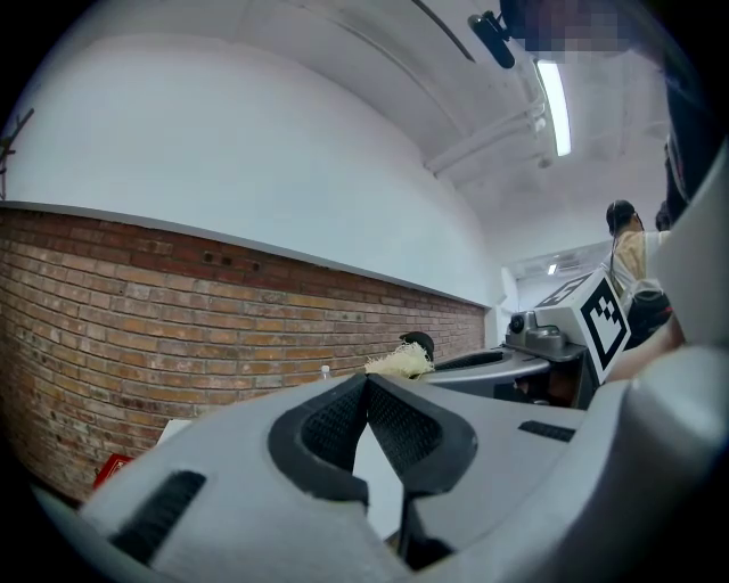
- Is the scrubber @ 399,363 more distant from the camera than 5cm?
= yes
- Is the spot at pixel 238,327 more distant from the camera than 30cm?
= yes
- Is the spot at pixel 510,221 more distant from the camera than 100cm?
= yes
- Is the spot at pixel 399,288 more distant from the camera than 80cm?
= yes
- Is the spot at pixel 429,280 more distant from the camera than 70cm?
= yes
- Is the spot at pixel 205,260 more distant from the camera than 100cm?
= no
